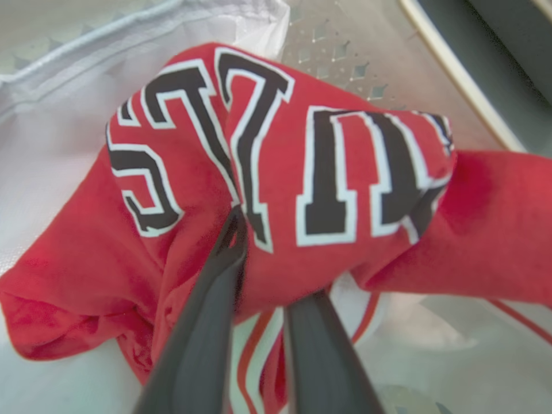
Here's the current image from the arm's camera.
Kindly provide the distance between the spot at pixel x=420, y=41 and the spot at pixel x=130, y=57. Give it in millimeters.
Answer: 112mm
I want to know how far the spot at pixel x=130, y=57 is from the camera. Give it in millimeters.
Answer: 106mm
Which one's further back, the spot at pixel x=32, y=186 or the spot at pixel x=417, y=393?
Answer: The spot at pixel x=417, y=393
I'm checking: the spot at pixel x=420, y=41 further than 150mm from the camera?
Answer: No
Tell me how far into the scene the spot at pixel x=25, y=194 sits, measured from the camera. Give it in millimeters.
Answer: 108mm
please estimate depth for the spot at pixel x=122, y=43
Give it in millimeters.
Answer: 100mm
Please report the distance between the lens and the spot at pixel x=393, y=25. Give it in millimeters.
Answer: 104mm
